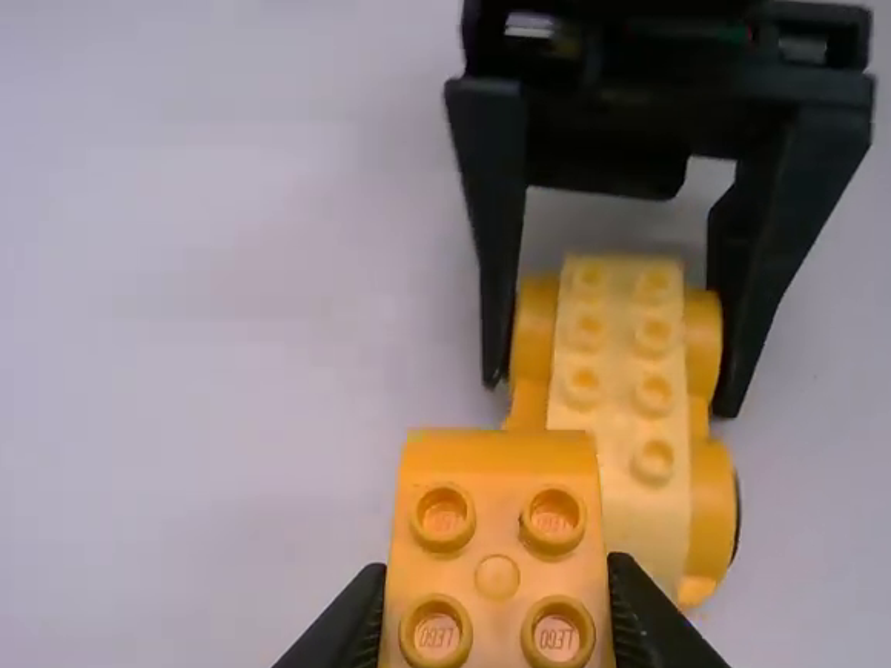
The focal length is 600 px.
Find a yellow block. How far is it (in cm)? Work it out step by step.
Pixel: (496, 625)
Edge pixels: (386, 583), (607, 583)
Span in pixels = 607 - 386 = 221 px
True span ≈ 3.2 cm
Depth = focal length × true span / span in pixels = 600 × 3.2 / 221 = 8.7 cm
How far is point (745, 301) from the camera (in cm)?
15.2
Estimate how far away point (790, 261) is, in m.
0.148
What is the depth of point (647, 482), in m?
0.130
